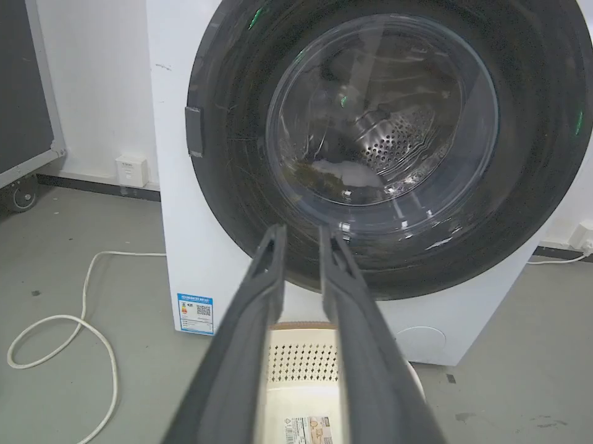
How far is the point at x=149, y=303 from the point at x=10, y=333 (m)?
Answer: approximately 0.273 meters
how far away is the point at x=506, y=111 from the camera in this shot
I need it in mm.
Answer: approximately 348 millimeters
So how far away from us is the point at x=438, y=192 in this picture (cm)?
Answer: approximately 45.2 centimeters
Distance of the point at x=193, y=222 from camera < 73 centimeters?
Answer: yes
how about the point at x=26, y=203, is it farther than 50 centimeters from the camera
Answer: yes
